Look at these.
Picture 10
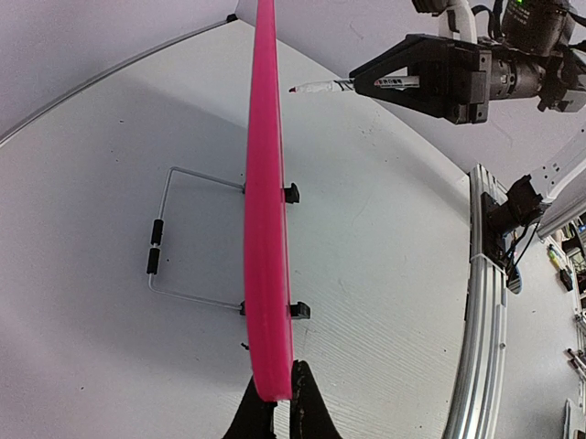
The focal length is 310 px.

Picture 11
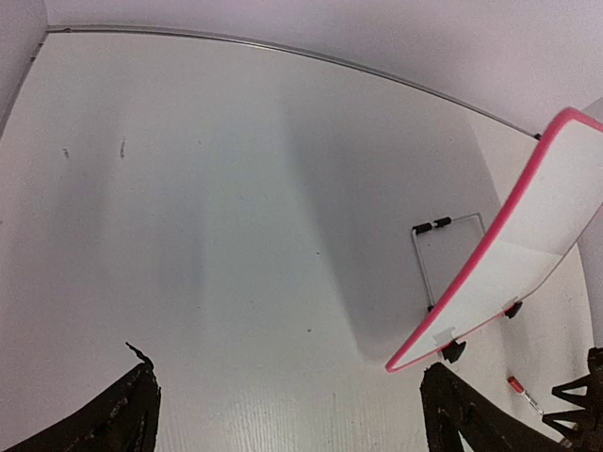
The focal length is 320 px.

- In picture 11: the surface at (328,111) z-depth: 16.1 inches
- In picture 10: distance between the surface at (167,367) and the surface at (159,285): 3.3 inches
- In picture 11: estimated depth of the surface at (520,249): 8.2 inches
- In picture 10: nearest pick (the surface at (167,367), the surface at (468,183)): the surface at (167,367)
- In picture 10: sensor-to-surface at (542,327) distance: 20.1 inches
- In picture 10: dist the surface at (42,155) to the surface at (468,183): 32.8 inches
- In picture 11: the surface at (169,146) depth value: 12.4 inches
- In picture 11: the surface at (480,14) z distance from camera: 15.3 inches
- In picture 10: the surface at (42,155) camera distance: 12.0 inches
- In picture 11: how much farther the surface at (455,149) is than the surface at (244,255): 7.2 inches
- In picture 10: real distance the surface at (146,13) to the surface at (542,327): 40.9 inches
